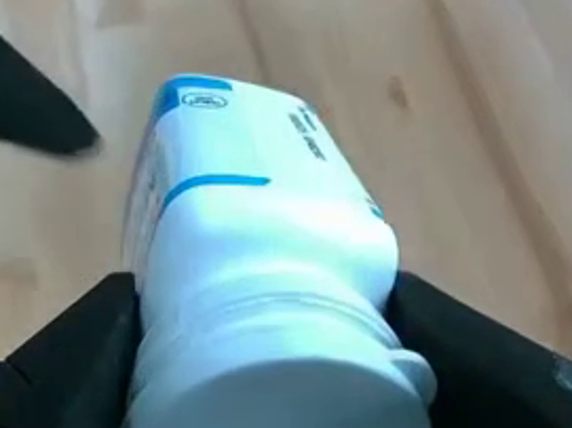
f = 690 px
[request] how far away is the surface at [366, 268] from the camera in this shot
[reply] 9.5 cm
[request] how far away is the surface at [414, 254] from the camera in this shot
[reply] 36.6 cm
[request] how far away is the surface at [248, 114] from the camera in this shot
[reply] 12.1 cm
